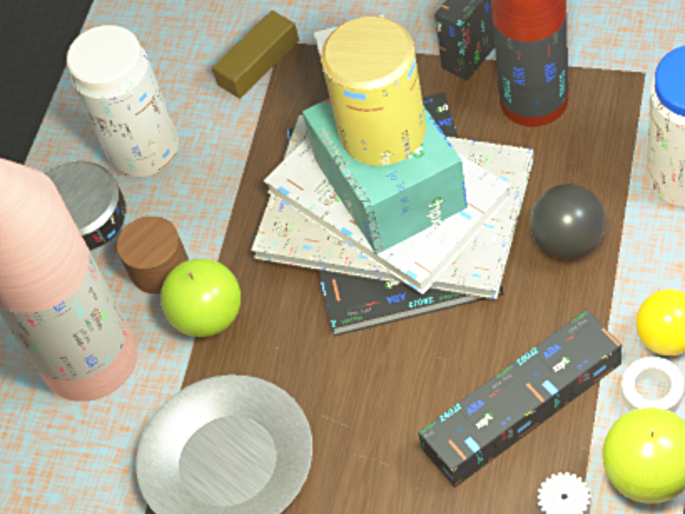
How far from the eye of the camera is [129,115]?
141.5 cm

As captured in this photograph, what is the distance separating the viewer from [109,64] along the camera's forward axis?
138.3 centimetres

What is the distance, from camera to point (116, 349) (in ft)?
4.402

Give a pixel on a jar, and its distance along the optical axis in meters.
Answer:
(122, 100), 1.396 meters

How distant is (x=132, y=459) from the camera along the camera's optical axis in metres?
1.336

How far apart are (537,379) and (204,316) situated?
11.47 inches

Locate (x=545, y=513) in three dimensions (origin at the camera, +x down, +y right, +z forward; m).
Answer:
(0.206, 0.163, 1.237)

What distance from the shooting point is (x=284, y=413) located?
132.3 cm

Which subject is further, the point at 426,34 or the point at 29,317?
the point at 426,34

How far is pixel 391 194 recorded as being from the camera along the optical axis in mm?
1297

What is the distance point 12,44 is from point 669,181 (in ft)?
4.776

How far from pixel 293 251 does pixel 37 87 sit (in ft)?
3.951

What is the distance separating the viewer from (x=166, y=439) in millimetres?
1328

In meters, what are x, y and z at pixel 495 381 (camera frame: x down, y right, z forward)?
(0.103, 0.127, 1.284)

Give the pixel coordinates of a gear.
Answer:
[563, 501]

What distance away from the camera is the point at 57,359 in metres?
1.309

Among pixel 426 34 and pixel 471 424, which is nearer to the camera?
pixel 471 424

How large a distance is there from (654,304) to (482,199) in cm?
18.5

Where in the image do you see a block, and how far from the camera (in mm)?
[256,54], 1520 mm
